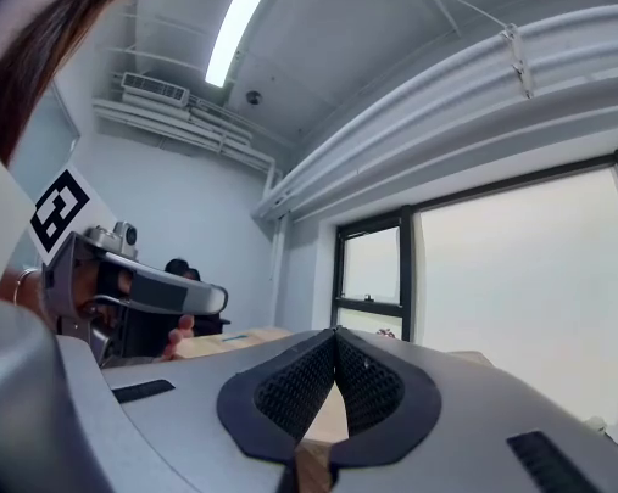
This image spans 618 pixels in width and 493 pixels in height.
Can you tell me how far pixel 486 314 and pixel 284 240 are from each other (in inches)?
90.17

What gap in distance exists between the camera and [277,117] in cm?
227.4

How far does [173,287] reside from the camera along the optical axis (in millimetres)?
134

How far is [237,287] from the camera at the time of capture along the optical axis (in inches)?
96.37

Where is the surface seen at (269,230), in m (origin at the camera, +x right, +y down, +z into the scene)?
(-0.602, -0.241, 2.825)

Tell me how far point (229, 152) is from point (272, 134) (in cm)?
65.9

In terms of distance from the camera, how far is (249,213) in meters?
2.68

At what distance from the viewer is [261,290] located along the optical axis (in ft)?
8.60

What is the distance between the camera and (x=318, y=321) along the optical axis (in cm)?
185.3

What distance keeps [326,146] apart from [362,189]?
556mm

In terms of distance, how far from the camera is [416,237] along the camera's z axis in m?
1.35

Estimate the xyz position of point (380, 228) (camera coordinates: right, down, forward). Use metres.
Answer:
(0.674, -0.171, 1.638)

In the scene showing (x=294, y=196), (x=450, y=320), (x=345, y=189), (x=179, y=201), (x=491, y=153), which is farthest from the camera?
(x=179, y=201)

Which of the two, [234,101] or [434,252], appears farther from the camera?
[234,101]

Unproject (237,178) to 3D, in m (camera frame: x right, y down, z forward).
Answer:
(-1.104, -1.018, 2.636)

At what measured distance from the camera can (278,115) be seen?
2.23m

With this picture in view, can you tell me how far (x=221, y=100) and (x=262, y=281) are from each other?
2.66 m

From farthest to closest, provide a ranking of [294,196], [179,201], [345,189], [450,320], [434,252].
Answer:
[179,201]
[294,196]
[345,189]
[434,252]
[450,320]

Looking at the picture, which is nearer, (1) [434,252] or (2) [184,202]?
(1) [434,252]

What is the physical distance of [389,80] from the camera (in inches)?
52.79

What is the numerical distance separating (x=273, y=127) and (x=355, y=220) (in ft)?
6.25

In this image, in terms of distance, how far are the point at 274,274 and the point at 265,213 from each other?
86.2cm
